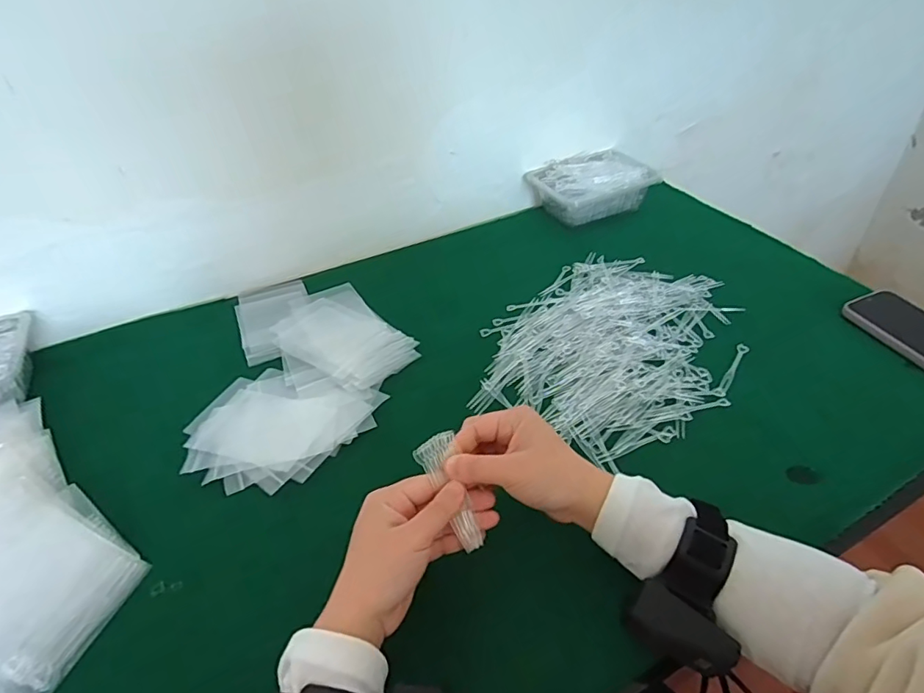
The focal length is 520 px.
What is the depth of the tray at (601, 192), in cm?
80.5
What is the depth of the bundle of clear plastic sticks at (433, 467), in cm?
38.5
